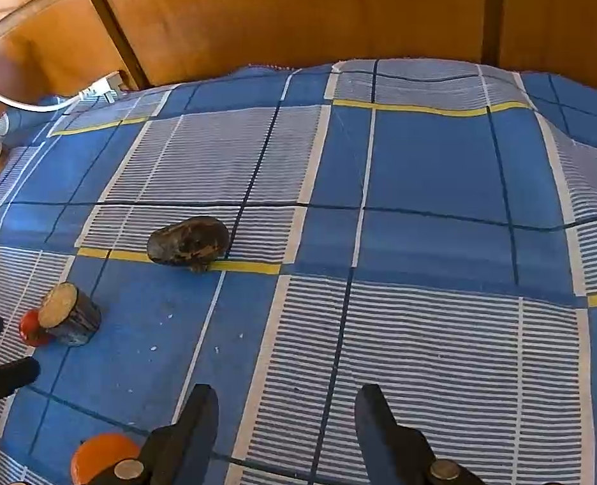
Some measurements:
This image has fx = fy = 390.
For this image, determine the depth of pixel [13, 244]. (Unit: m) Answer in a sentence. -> Pixel [13, 244] sits 0.291 m from the camera.
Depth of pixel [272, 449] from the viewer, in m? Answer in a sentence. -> From the lens, pixel [272, 449] is about 0.166 m away.
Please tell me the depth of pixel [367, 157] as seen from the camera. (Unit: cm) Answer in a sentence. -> In camera coordinates, pixel [367, 157] has a depth of 26.6 cm.
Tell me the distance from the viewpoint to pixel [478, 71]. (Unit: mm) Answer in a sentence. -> From where the picture was taken, pixel [478, 71] is about 300 mm away.
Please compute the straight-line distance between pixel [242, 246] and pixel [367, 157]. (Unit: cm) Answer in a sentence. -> The direct distance between pixel [242, 246] and pixel [367, 157] works out to 10.5 cm.
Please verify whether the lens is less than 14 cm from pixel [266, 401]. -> No
